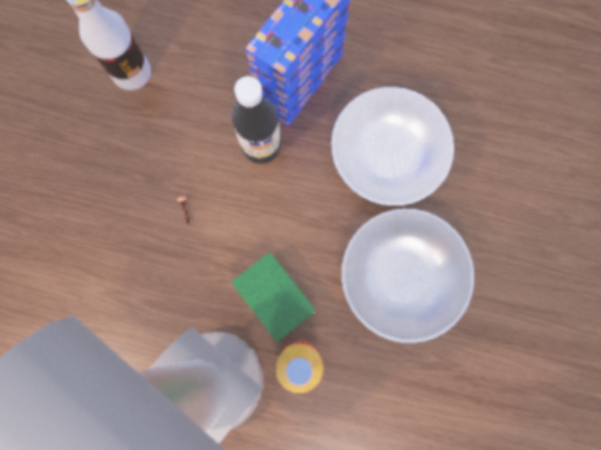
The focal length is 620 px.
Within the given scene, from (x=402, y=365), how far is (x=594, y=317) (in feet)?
0.968

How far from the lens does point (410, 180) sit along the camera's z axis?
92.3cm

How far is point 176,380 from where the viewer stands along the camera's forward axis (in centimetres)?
46.9

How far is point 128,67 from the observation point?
0.886 metres

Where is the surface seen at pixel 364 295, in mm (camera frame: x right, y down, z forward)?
(93, 101, 892)

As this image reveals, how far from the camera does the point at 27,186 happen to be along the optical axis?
936 millimetres

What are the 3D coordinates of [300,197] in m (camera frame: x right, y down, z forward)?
(0.001, -0.042, 0.930)

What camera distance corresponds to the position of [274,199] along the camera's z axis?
36.62 inches

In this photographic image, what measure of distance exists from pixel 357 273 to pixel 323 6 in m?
0.373

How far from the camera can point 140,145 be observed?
0.944 meters

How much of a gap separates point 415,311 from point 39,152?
1.989ft

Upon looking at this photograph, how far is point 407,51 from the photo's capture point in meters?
0.966

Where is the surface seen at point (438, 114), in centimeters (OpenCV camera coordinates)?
(20.6, -16.5, 89.6)

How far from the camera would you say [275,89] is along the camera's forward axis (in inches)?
32.11

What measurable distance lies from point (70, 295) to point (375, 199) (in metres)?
0.458

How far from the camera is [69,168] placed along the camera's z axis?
94.0cm
